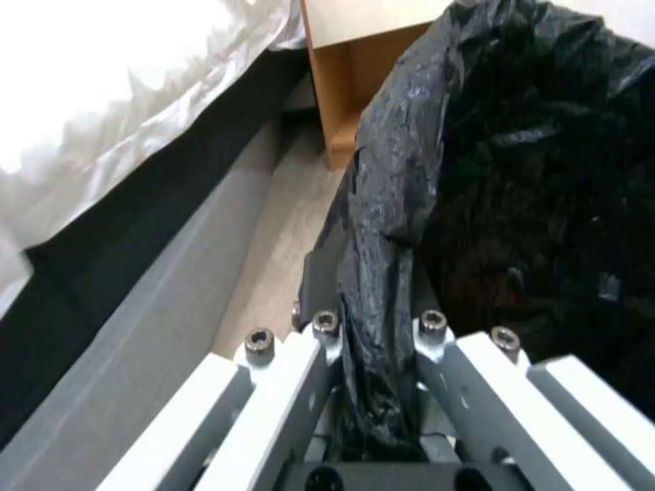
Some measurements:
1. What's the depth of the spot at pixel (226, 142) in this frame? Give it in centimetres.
71.7 cm
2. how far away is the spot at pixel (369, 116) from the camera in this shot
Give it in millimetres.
125 mm
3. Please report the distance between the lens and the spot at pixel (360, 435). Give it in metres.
0.091 m
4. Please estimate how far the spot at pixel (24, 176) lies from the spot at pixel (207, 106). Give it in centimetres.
34.8 cm
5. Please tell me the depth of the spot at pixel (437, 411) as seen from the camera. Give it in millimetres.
93 mm
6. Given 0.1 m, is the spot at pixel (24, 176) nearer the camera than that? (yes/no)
no
